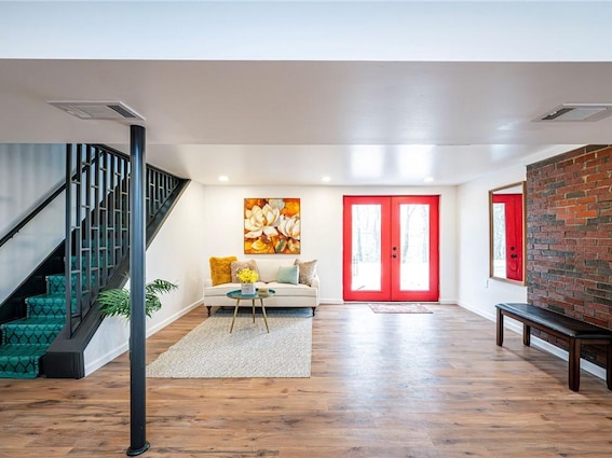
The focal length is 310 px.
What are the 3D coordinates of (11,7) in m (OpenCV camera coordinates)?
(-1.16, -0.87, 1.26)

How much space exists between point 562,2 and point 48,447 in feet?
11.9

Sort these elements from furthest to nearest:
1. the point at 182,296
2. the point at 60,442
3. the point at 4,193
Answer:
1. the point at 182,296
2. the point at 4,193
3. the point at 60,442

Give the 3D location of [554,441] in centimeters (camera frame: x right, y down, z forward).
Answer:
(165, 141, 205)

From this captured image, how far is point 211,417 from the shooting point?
2356 mm

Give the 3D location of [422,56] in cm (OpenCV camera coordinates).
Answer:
(46, -68, 122)

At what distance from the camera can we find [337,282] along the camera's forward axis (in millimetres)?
6219

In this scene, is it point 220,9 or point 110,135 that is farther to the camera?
point 110,135

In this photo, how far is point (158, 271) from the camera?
4.44 m

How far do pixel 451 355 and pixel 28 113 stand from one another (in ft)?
13.8

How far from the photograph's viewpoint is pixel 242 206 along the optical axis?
6288 millimetres

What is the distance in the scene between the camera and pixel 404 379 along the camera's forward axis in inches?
115

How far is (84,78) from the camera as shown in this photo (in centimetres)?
139

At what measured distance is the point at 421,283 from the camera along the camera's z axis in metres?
6.27

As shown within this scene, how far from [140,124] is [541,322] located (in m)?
3.89

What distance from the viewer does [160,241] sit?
4527mm

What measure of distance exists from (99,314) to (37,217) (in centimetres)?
158

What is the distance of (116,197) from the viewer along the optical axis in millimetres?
4008

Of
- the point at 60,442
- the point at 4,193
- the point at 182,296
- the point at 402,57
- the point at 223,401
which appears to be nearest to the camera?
the point at 402,57

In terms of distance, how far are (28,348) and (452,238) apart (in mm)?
6492

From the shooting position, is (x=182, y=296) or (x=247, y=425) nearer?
(x=247, y=425)

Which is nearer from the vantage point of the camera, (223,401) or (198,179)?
(223,401)

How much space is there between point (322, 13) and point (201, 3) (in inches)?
18.8
